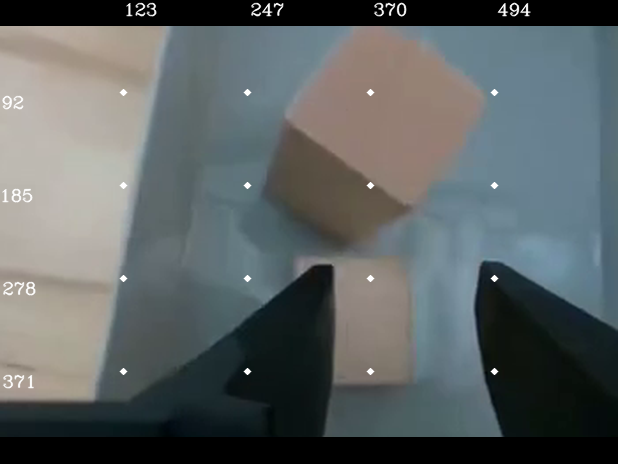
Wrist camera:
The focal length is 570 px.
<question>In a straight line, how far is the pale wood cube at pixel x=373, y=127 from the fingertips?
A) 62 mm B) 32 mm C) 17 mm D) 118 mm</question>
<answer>B) 32 mm</answer>
